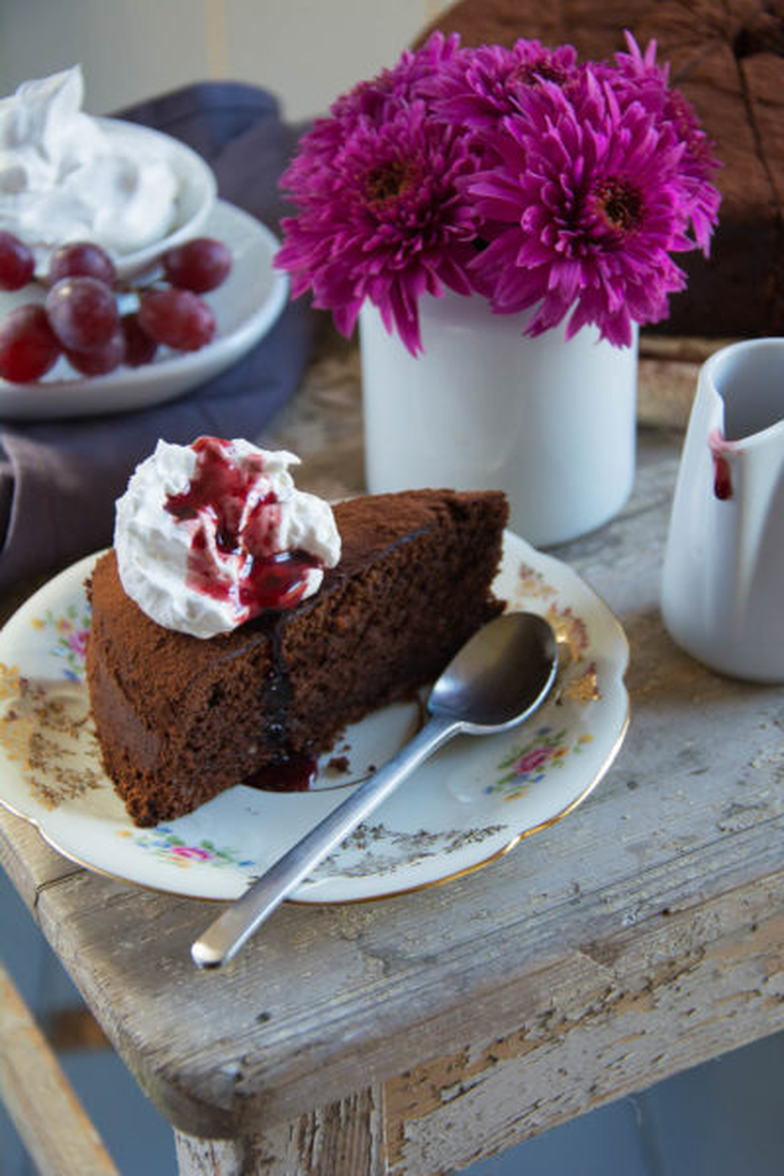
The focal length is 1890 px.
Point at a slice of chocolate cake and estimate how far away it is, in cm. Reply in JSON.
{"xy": [289, 651], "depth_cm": 52.2}
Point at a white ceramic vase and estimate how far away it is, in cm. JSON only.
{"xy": [502, 416], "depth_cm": 58.3}
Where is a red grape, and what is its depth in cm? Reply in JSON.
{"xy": [177, 318], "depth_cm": 63.2}
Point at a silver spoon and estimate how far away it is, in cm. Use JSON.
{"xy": [453, 710], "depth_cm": 52.3}
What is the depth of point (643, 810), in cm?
51.2
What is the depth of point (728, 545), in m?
0.526
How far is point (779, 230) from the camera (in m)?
0.655
